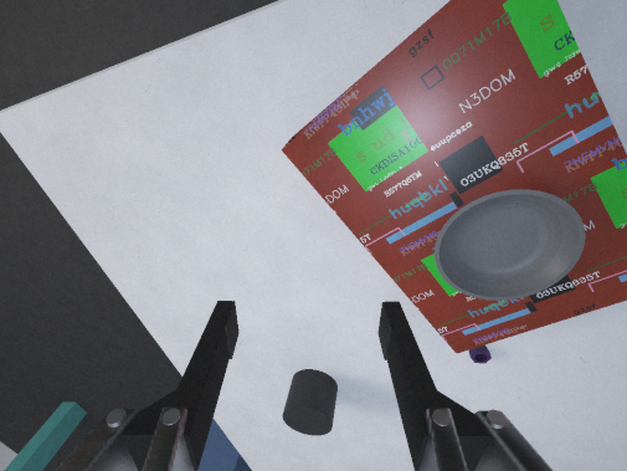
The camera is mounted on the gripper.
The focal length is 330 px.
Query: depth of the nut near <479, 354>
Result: Looks like 31.7 centimetres.
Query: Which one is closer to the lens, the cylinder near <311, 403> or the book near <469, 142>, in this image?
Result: The book, I think.
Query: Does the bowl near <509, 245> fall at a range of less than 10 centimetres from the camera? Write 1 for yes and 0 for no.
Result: 0
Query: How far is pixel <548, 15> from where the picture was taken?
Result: It's 15.4 centimetres away.
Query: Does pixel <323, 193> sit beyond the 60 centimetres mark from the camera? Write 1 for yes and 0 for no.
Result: 0
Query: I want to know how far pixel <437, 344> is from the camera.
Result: Somewhere near 32.4 centimetres.
